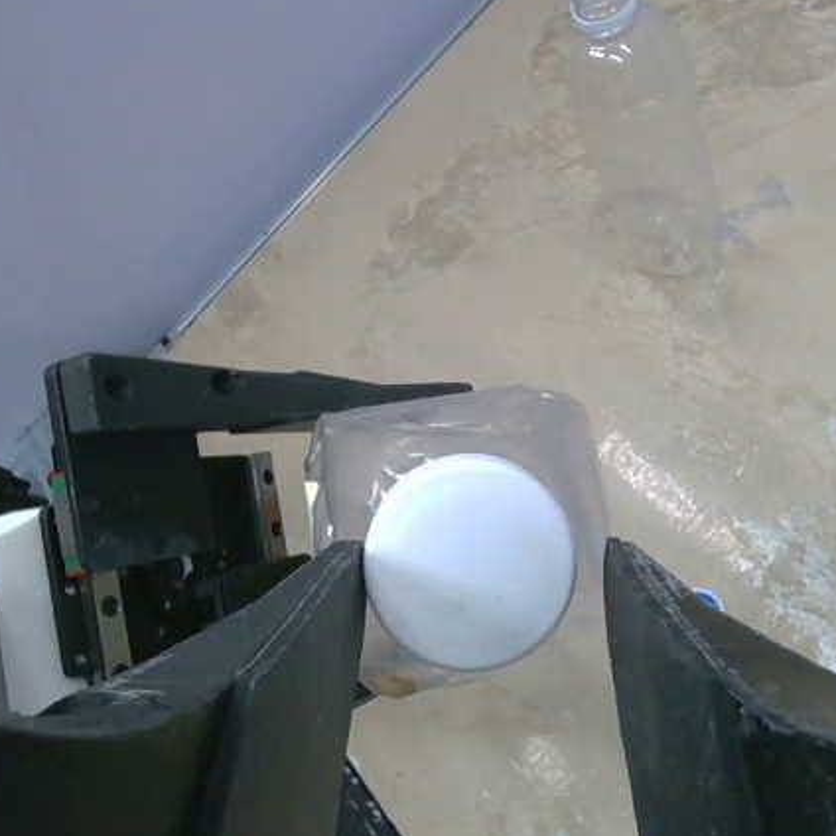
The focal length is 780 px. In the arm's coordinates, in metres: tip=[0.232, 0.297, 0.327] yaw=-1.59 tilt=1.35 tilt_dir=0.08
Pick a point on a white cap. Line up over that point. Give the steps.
White cap: at (472, 562)
Going straight down, the gripper lands at: (483, 558)
Gap right in the picture ≈ 0.004 m
Gap up in the picture ≈ -0.005 m
Picture right, in the arm's axes = (cos(yaw), sin(yaw)) = (cos(-1.59), sin(-1.59)) = (-0.019, -1.000)
Picture up, in the arm's axes = (-sin(yaw), cos(yaw)) = (1.000, -0.019)
Move = gap right * picture right + gap up * picture up = 0.004 * (-0.019, -1.000) + (-0.005) * (1.000, -0.019) = (-0.005, -0.004) m
Goal = tip + move = (0.232, 0.297) + (-0.005, -0.004) = (0.227, 0.293) m
Length of the move = sqrt((-0.005)^2 + (-0.004)^2) = 0.006 m
Lined up to begin with (within 0.02 m)? 0.006 < 0.02, so yes
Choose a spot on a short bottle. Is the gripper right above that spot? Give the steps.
Short bottle: at (643, 139)
Going straight down, the gripper lands at: (483, 558)
Gap right in the picture ≈ 0.016 m
Gap up in the picture ≈ 0.286 m
Picture right, in the arm's axes = (cos(yaw), sin(yaw)) = (cos(-1.59), sin(-1.59)) = (-0.019, -1.000)
Picture up, in the arm's axes = (-sin(yaw), cos(yaw)) = (1.000, -0.019)
Move = gap right * picture right + gap up * picture up = 0.016 * (-0.019, -1.000) + 0.286 * (1.000, -0.019) = (0.286, -0.021) m
Goal = tip + move = (0.232, 0.297) + (0.286, -0.021) = (0.518, 0.276) m
Length of the move = sqrt(0.286^2 + (-0.021)^2) = 0.287 m
Lined up (within 0.02 m)? 0.287 >= 0.02, so no
